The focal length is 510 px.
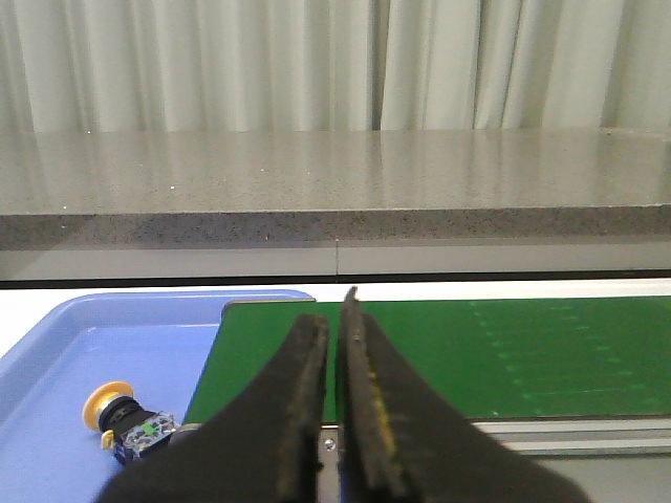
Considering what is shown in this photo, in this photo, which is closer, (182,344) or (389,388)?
(389,388)

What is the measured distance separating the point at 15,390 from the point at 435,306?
34.8 centimetres

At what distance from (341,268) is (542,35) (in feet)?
2.48

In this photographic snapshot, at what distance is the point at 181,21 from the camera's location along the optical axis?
1018mm

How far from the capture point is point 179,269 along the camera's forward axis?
2.056ft

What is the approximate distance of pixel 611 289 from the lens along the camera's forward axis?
0.60 meters

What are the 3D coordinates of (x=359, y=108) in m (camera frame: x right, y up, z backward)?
(0.048, 0.253, -1.085)

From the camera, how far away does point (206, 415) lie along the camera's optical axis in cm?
30.8

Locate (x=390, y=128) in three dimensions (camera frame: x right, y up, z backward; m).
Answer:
(0.116, 0.214, -1.103)

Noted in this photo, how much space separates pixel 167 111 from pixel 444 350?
90.0 cm

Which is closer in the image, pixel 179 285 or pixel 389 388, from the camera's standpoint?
pixel 389 388

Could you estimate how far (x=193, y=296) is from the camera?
0.53m

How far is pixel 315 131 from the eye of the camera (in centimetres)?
110.1

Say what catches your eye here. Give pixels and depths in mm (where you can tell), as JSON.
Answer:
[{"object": "button", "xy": [123, 413], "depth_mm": 361}, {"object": "grey stone counter", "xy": [337, 188]}, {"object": "green belt", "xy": [504, 355], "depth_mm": 360}, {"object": "blue tray", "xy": [63, 336], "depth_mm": 495}]

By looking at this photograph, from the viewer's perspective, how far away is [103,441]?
34.2cm

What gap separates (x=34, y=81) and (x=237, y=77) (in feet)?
1.35

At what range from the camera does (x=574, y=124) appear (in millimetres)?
1153

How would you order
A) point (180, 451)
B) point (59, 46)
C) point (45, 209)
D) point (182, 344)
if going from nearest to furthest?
point (180, 451), point (182, 344), point (45, 209), point (59, 46)
